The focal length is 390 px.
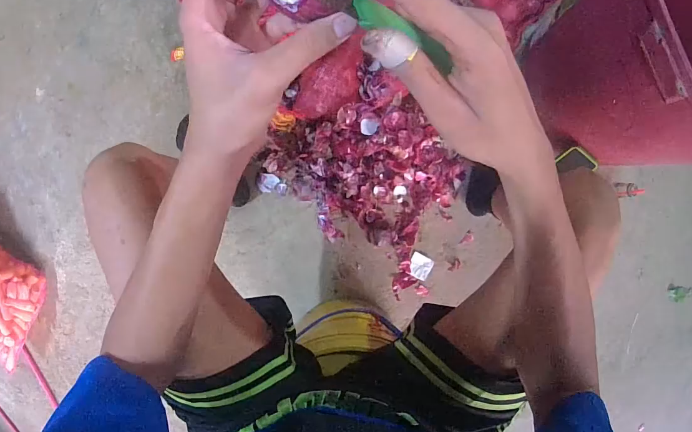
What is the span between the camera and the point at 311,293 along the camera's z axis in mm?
855

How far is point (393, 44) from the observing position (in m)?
0.193

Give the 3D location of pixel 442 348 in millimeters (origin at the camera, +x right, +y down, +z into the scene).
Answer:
(119, 155, 428)

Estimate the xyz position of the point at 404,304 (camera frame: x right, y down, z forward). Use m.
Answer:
(0.136, 0.197, 0.846)

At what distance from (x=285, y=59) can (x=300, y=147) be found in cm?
61.1

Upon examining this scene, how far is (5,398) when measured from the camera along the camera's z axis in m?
0.843

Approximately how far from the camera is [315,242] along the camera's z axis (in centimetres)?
83.5

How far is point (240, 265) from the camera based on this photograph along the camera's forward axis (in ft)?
2.758

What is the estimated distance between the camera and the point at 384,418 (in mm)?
396

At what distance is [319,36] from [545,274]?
23.8 centimetres

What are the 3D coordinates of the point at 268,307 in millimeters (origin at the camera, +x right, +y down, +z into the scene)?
(-102, 125, 509)

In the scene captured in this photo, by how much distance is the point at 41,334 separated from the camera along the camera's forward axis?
2.694 feet

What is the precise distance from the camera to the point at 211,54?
20.4 cm

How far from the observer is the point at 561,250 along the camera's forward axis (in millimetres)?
263
